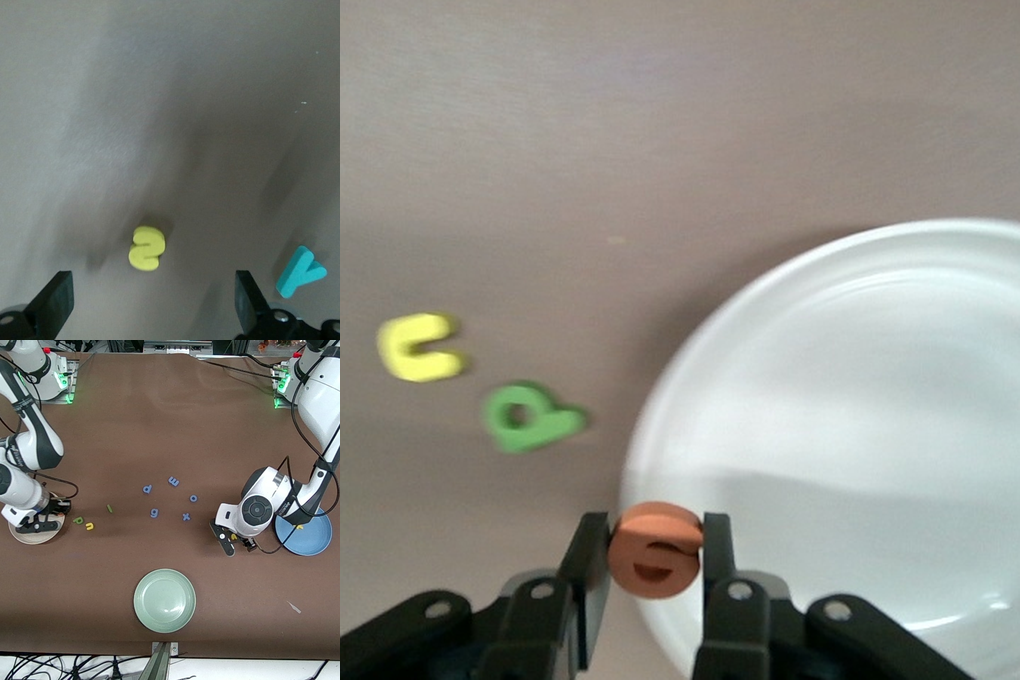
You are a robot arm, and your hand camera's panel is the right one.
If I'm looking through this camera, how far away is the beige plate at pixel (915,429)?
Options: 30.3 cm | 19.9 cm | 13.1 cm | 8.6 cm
19.9 cm
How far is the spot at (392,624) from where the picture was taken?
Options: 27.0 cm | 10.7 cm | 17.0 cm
10.7 cm
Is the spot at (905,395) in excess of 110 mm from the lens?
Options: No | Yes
Yes
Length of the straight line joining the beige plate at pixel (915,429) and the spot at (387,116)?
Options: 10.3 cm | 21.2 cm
21.2 cm
